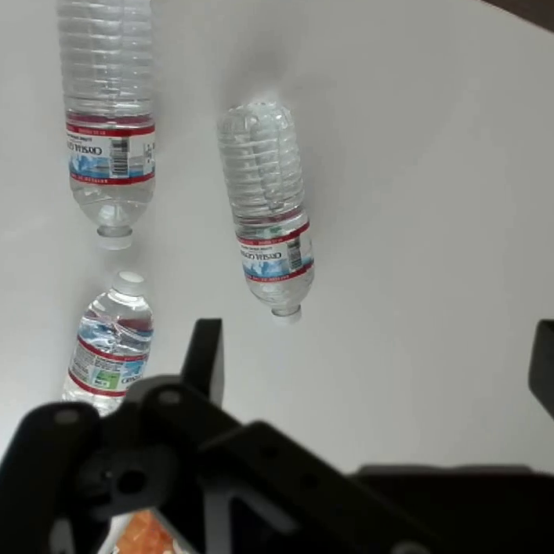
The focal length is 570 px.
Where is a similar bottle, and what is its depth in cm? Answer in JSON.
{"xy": [258, 147], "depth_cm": 44.5}
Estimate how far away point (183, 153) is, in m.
0.487
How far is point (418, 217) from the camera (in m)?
0.570
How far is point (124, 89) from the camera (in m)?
0.407
